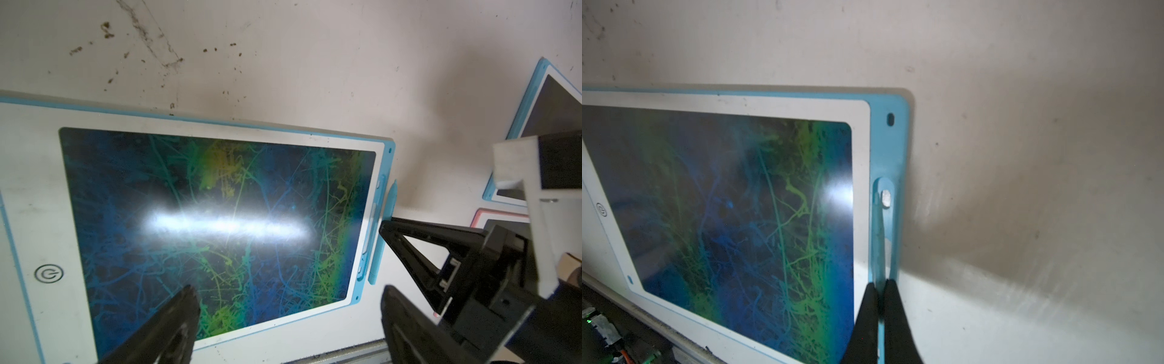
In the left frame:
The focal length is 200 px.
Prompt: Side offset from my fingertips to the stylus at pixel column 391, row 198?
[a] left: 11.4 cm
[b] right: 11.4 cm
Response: [b]

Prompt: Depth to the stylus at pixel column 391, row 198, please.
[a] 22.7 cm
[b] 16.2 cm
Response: [a]

